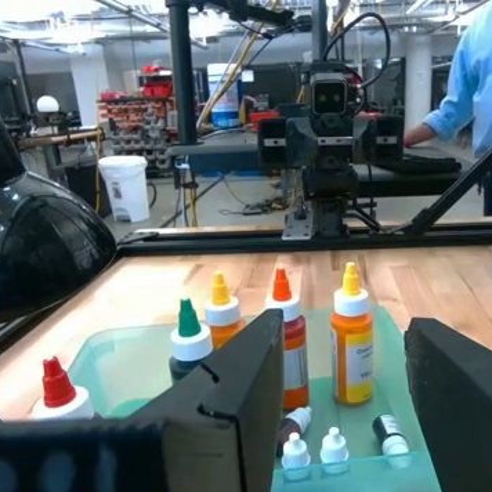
[INFO] the translucent teal tray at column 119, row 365 left-right offset relative to the gripper: left: 17 cm
[INFO] remaining fingertip advance to the translucent teal tray: 22 cm
[INFO] Own-frame vertical fingertip shift toward the translucent teal tray: down
